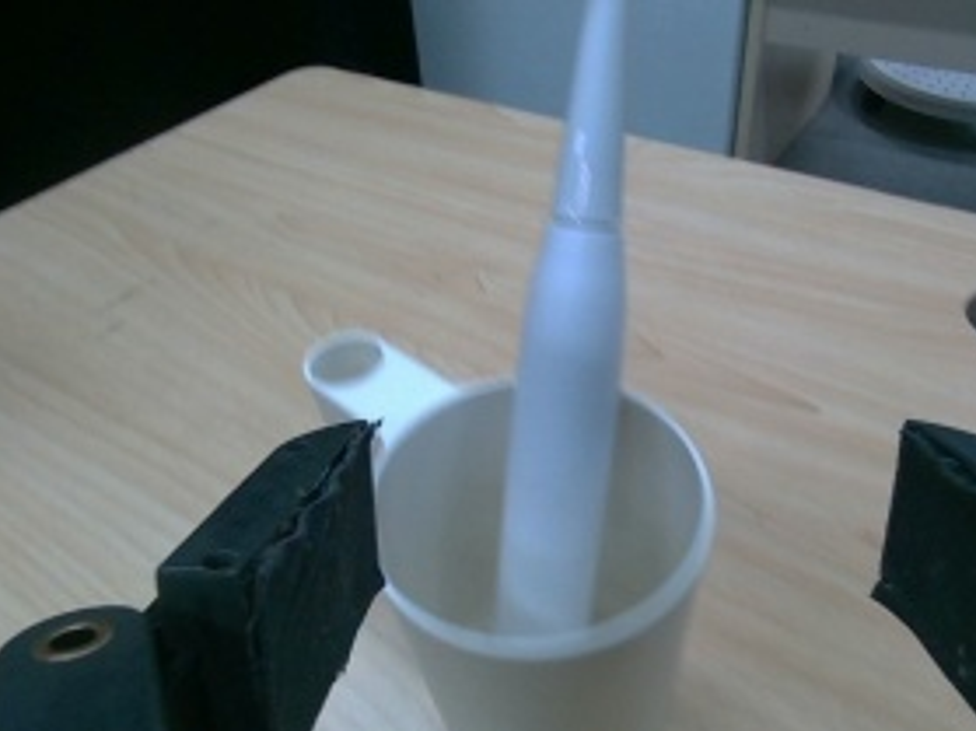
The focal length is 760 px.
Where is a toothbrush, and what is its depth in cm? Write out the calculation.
Location: (568, 365)
Opposite edges: (526, 312), (623, 323)
Size in the image = sqrt((623 - 526)^2 + (323 - 312)^2) = 98 px
Actual size ≈ 2.2 cm
Distance from the camera = focal length * actual size / size in the image = 760 * 2.2 / 98 = 17.1 cm
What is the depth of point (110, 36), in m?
1.03
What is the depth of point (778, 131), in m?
1.58
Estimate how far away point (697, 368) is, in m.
0.34
